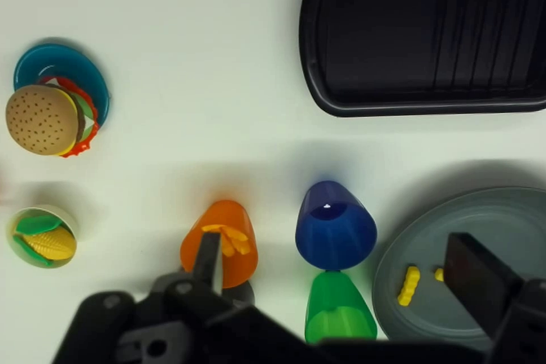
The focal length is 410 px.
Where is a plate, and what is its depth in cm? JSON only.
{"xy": [49, 60], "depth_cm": 41.6}
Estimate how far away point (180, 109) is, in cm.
43.7
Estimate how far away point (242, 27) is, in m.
0.398
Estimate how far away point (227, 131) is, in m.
0.444
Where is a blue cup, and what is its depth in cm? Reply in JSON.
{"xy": [336, 232], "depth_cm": 46.2}
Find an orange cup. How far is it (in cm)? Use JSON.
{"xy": [225, 213], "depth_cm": 44.1}
